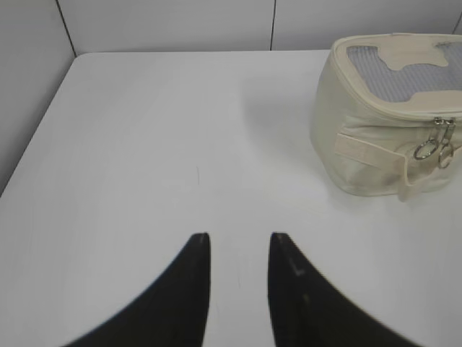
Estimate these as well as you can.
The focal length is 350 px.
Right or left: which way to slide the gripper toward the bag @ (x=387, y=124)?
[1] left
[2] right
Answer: [2] right
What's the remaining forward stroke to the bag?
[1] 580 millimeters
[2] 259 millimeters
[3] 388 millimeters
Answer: [2] 259 millimeters
